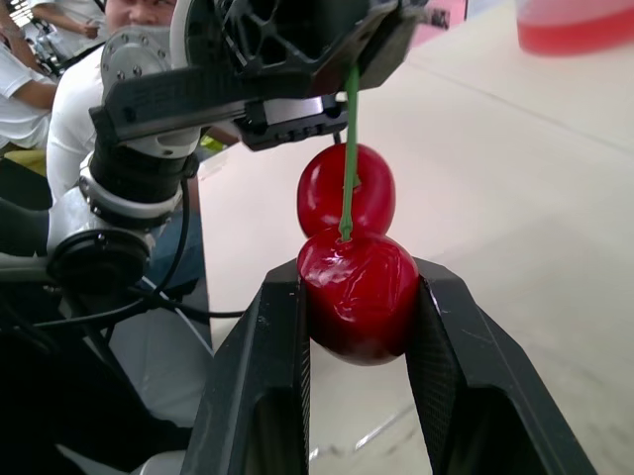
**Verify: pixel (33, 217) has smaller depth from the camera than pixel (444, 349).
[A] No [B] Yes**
A

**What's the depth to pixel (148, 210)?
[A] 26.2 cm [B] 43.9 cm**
A

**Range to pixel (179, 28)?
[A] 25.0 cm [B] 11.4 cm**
B

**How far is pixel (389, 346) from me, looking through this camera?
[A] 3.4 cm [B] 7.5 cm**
B

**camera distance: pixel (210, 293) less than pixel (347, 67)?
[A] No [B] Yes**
A

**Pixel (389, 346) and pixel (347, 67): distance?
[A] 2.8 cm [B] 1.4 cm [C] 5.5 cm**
C

